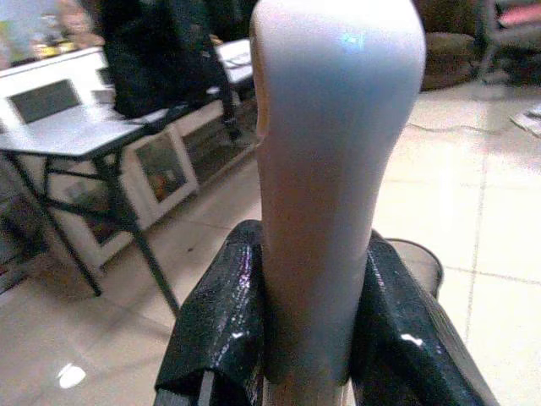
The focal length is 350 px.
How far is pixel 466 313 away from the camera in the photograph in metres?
0.89

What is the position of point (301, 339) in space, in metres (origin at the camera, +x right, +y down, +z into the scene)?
(0.005, 0.026, 0.065)

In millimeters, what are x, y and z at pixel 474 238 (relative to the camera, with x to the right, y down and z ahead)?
(642, 112, 1081)

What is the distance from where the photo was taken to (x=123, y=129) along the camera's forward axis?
0.73m

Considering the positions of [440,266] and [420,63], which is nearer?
[420,63]

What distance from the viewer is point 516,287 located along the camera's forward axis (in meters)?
0.92

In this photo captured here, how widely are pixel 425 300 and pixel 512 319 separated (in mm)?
1014

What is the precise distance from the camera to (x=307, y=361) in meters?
0.07

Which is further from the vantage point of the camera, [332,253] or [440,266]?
[440,266]

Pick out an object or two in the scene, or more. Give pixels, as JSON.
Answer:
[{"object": "broom handle", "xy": [334, 152]}]

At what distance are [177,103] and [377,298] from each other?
0.82 meters

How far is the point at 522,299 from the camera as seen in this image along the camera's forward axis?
0.89m

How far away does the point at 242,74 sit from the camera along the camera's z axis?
98.9 cm

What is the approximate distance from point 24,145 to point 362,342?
3.221ft

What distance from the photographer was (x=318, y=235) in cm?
5.5

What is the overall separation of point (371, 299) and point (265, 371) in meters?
0.03

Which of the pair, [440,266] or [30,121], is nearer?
[440,266]

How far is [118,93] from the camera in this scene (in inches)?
29.73
